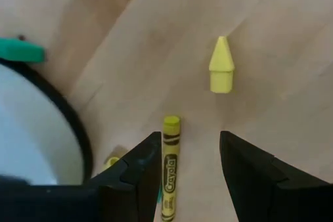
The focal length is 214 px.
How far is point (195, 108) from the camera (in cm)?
10.6
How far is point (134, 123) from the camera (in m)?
0.113
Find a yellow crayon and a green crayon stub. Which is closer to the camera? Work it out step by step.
Yellow crayon: pixel (170, 171), depth ~ 11.9 cm
Green crayon stub: pixel (12, 51), depth ~ 9.4 cm
Comparison: 9.4 < 11.9
Closer: green crayon stub
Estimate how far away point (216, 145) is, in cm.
11.3
